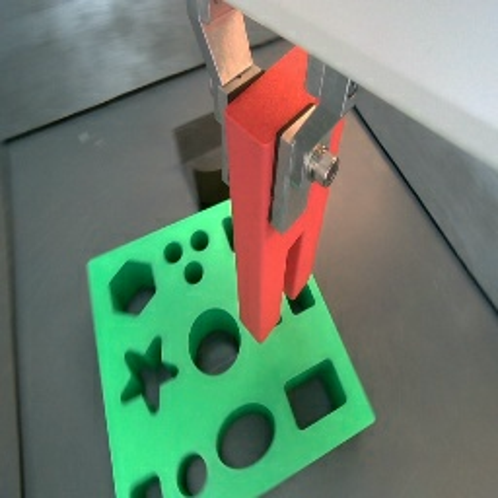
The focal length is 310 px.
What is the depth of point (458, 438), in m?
0.316
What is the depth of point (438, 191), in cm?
41.3
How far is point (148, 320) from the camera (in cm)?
31.6
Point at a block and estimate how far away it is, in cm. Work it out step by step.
Pixel: (191, 395)
Opposite edges: (105, 408), (328, 311)
Size in pixels = √((328 - 105)² + (408 - 311)²) = 243 px
True size ≈ 22.9 cm
Distance from the camera = focal length × true size / size in pixels = 310 × 22.9 / 243 = 29.2 cm
